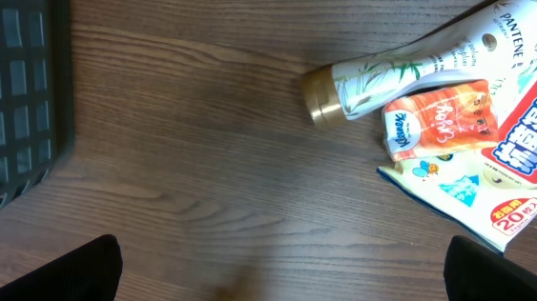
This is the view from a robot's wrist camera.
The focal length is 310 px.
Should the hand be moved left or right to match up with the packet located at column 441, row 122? right
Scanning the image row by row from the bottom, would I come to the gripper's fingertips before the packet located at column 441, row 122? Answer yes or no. Yes
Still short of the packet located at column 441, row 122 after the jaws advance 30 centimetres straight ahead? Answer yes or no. No
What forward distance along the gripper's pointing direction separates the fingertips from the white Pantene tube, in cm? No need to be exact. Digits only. 14
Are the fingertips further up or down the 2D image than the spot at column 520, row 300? Up
